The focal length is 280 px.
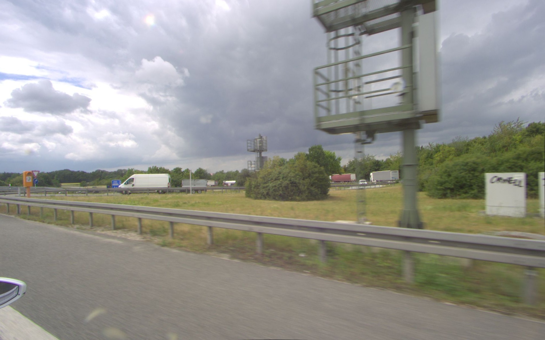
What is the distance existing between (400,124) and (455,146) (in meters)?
86.8

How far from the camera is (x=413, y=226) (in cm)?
544

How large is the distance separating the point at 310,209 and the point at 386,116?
9467 millimetres

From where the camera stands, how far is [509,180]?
11.8 meters

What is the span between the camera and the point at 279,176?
2176 centimetres

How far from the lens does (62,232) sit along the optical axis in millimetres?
7658

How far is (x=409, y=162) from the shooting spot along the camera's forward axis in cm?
550

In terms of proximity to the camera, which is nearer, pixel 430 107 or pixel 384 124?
pixel 430 107

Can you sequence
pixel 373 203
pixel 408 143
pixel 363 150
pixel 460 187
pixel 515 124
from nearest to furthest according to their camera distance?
pixel 408 143 → pixel 363 150 → pixel 373 203 → pixel 460 187 → pixel 515 124

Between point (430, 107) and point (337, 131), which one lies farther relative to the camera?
point (337, 131)

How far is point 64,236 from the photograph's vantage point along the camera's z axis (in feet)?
23.8

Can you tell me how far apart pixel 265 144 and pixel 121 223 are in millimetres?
24399

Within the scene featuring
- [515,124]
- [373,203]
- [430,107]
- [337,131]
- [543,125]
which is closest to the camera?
[430,107]

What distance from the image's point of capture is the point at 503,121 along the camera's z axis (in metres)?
60.0

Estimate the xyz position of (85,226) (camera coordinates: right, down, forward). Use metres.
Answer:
(-5.73, 1.52, 8.54)

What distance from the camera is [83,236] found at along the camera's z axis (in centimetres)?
719

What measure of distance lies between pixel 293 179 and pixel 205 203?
7.23 meters

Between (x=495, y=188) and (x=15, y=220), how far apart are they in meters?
19.2

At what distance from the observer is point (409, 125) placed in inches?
213

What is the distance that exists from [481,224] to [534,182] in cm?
1512

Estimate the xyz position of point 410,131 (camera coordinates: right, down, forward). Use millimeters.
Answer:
(2708, -824, 5465)

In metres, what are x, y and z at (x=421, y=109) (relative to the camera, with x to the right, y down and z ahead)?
(2.60, -1.10, 4.87)

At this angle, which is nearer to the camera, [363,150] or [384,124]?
[384,124]
